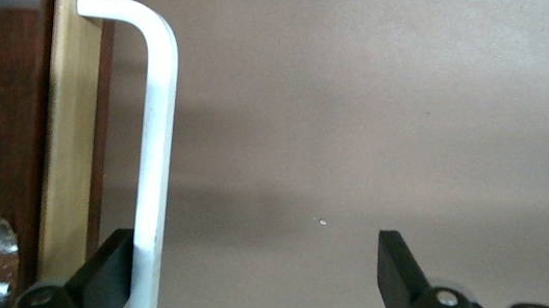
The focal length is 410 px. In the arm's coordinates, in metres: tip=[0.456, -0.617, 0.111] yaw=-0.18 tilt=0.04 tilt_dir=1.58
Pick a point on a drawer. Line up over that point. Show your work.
Drawer: pixel (71, 106)
Where the gripper would land: (271, 179)
Error right in the image ≈ -0.061 m
Error up in the image ≈ 0.061 m
Image right, in the arm's axes = (cos(yaw), sin(yaw)) = (cos(-0.18), sin(-0.18)) = (0.984, -0.179)
Image up, in the arm's axes = (-sin(yaw), cos(yaw)) = (0.179, 0.984)
Move = error right * image right + error up * image up = -0.061 * (0.984, -0.179) + 0.061 * (0.179, 0.984) = (-0.049, 0.071) m
Goal = tip + move = (0.456, -0.617) + (-0.049, 0.071) = (0.407, -0.546) m
Distance to move = sqrt((-0.049)^2 + 0.071^2) = 0.086 m
Lined up already (within 0.02 m)? 0.086 >= 0.02, so no
